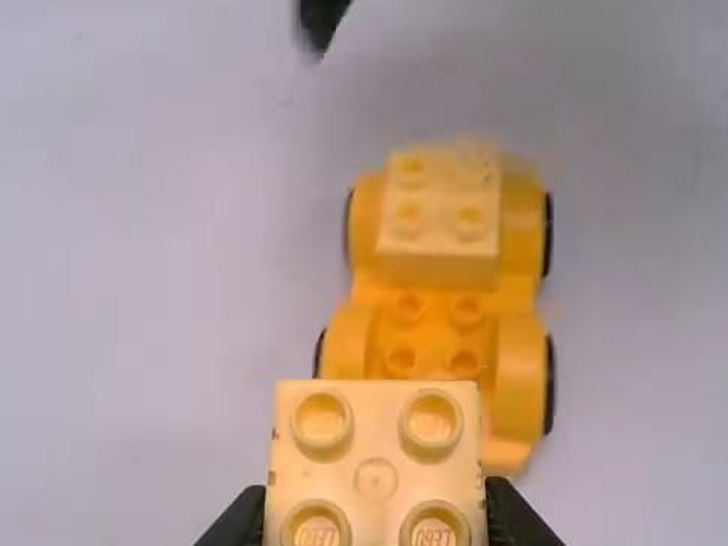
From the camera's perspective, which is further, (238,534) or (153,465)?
(153,465)

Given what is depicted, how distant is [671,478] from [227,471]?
12.1cm

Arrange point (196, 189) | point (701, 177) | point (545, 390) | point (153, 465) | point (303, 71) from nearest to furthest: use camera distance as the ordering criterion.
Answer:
1. point (545, 390)
2. point (153, 465)
3. point (701, 177)
4. point (196, 189)
5. point (303, 71)

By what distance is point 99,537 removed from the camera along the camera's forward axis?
16.4 cm

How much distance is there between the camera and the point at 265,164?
23.4 centimetres

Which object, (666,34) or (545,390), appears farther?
(666,34)

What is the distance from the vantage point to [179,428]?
0.586 feet

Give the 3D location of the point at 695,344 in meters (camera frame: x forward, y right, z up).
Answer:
(0.168, 0.096, -0.021)

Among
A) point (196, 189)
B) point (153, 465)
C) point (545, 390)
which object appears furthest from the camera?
point (196, 189)

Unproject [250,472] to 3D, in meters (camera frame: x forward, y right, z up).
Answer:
(0.168, -0.033, -0.057)

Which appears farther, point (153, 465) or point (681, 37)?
point (681, 37)

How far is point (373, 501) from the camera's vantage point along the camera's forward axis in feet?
0.274

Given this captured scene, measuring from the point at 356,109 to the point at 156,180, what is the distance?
0.278 ft

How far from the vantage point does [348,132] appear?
9.27 inches

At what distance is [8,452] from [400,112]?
7.18 inches

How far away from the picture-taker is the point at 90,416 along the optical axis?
18.5cm

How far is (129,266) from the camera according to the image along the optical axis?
21.6cm

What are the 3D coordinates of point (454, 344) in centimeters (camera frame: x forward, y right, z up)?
(15.5, 2.4, -1.9)

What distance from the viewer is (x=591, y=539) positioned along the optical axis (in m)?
0.145

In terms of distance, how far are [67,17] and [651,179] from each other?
11.60 inches

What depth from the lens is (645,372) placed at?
0.544 ft

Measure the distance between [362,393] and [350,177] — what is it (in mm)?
141

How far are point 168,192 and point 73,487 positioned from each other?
113 millimetres
